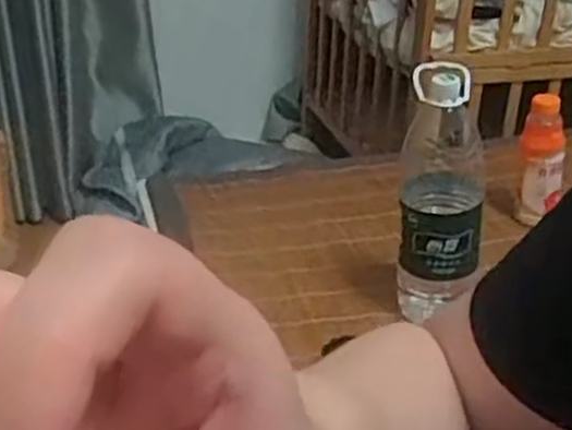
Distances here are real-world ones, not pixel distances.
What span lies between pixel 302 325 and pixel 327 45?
1.140 m

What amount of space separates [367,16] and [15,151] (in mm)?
849

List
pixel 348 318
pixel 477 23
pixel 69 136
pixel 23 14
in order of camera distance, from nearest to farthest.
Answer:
pixel 348 318 < pixel 477 23 < pixel 23 14 < pixel 69 136

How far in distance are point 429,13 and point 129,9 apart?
2.745ft

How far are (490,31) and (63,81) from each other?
1.020m

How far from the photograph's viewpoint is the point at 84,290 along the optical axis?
0.126m

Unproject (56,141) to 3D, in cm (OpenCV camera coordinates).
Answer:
(-55.7, -17.8, 197.3)

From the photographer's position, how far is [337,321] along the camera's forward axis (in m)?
1.019

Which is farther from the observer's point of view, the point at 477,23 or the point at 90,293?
the point at 477,23

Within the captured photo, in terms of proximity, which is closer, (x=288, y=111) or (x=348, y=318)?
(x=348, y=318)

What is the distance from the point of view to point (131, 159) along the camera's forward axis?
6.811 ft

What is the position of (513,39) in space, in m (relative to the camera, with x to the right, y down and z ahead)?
(0.446, -0.342, 1.557)

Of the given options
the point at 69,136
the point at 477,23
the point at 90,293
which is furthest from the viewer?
the point at 69,136

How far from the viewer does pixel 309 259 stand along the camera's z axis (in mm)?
1169

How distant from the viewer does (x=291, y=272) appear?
113.4 centimetres

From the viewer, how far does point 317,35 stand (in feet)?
6.588

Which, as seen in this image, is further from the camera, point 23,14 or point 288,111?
point 288,111

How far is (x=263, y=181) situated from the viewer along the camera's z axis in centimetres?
134.6

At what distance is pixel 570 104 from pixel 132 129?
3.626 feet

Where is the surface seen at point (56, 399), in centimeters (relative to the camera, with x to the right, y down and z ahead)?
(-3.4, 2.7, 12.0)

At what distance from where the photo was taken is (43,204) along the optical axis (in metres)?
2.006

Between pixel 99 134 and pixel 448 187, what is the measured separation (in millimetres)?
1290

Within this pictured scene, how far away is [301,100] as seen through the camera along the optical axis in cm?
213.1
